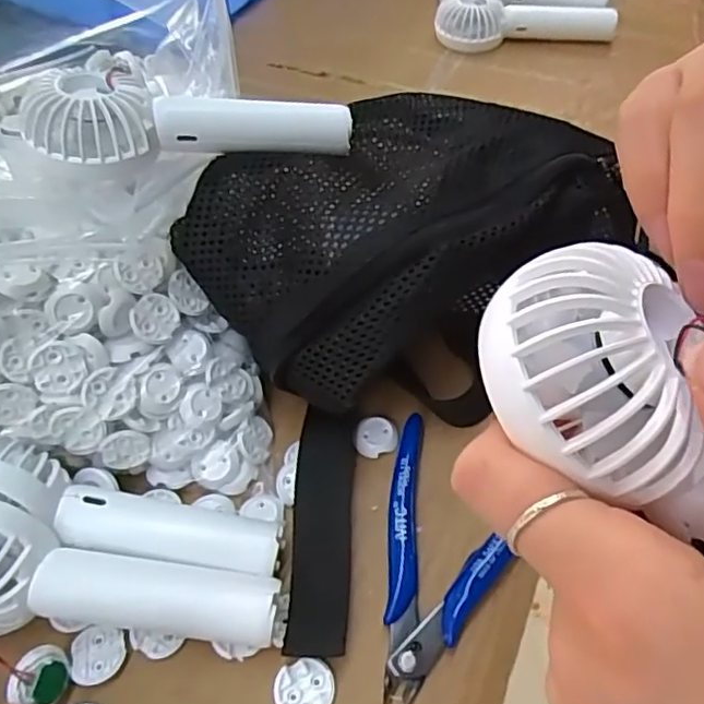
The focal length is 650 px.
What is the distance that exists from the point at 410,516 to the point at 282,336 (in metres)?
0.095

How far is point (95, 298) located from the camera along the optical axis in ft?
0.905

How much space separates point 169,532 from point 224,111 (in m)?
0.186

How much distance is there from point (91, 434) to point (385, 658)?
151mm

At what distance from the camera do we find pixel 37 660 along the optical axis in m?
0.251

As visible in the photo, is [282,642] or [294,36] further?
[294,36]

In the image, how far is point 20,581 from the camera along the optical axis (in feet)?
0.811

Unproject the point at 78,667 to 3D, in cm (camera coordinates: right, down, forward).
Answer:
(-10.6, 12.1, 26.4)

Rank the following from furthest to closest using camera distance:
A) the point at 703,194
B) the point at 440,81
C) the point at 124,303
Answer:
1. the point at 440,81
2. the point at 124,303
3. the point at 703,194

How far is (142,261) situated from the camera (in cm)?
29.1

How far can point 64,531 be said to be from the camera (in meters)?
0.269

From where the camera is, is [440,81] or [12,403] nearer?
[12,403]

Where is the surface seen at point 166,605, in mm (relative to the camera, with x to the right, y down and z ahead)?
(-70, 95, 255)

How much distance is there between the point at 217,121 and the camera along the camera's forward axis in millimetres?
296

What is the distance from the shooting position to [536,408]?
0.420 ft

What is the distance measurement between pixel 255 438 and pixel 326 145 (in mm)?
143

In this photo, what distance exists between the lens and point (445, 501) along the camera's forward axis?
1.003 ft

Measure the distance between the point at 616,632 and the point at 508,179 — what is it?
0.217m

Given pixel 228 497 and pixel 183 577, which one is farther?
pixel 228 497

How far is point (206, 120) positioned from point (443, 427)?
0.597 feet

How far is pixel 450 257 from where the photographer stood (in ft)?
0.858

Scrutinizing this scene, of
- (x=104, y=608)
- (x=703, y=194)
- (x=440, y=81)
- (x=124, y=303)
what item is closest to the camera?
(x=703, y=194)

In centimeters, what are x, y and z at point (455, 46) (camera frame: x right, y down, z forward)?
(8.5, -25.1, 51.8)
